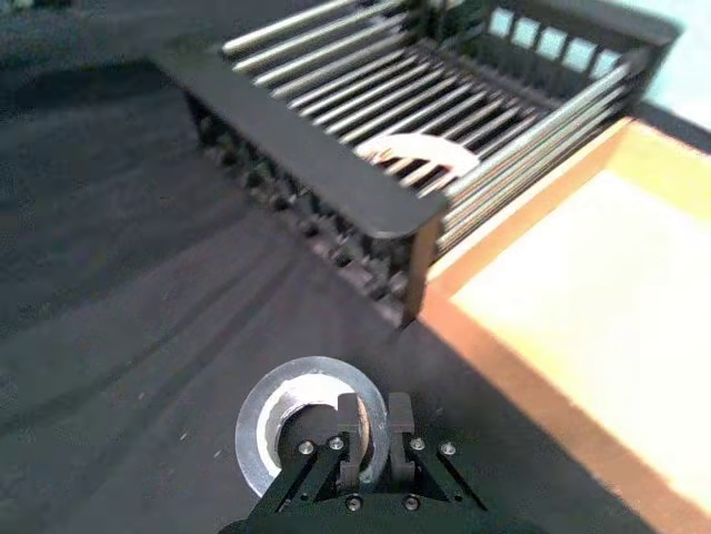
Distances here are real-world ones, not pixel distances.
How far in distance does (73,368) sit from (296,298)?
125mm

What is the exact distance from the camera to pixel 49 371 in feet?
0.767

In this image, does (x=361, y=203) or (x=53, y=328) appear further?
(x=53, y=328)

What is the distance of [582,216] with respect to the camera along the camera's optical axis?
0.292 m

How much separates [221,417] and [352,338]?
78 millimetres

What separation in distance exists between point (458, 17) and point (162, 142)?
0.281m

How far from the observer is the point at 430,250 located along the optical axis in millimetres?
200

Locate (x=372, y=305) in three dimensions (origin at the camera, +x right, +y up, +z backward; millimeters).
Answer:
(8, -18, -255)

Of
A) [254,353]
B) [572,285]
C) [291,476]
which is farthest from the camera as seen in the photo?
[572,285]

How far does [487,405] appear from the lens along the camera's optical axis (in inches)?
8.58

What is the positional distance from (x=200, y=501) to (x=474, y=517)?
0.134 m

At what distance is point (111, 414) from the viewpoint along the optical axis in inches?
8.62

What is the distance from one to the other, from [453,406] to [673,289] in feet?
0.506

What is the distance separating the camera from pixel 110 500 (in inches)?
7.68

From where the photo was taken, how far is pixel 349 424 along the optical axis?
16.4 centimetres

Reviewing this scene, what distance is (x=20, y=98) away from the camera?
398 millimetres

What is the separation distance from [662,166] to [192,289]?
0.316 meters

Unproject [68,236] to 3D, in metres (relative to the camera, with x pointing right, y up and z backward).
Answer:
(-0.196, 0.025, -0.293)

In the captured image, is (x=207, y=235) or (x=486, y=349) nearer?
(x=486, y=349)

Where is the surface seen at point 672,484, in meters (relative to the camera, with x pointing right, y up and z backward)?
(0.116, -0.078, -0.161)

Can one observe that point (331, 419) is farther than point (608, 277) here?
No

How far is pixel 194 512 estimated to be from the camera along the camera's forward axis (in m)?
0.192

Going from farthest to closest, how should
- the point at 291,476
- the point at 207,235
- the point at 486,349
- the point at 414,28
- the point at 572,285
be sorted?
the point at 414,28 > the point at 207,235 > the point at 572,285 > the point at 486,349 > the point at 291,476
